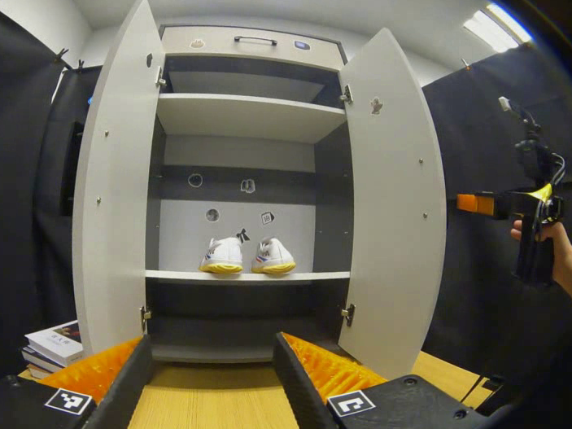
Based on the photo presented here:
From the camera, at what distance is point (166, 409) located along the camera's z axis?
372mm

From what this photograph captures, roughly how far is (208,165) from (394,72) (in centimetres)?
60.1

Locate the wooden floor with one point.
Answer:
(209, 426)

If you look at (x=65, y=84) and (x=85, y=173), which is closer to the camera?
(x=85, y=173)

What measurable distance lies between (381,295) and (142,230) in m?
0.50

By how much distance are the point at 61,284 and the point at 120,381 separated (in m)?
1.01

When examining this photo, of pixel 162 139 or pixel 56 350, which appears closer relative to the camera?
pixel 56 350

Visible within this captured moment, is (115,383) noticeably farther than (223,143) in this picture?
No

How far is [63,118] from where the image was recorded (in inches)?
29.46

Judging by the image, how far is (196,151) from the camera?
0.75 metres

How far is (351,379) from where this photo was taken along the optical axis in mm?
93

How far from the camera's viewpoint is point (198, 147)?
0.75 meters

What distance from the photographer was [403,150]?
41.7cm

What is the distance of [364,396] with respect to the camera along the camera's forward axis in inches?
2.86

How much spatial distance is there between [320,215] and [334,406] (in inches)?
29.21

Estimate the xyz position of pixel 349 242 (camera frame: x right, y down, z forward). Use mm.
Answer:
(155, 75, 612)

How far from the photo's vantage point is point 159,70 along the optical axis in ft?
1.69

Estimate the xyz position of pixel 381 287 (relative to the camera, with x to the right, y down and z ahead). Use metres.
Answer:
(0.190, 0.153, 0.462)
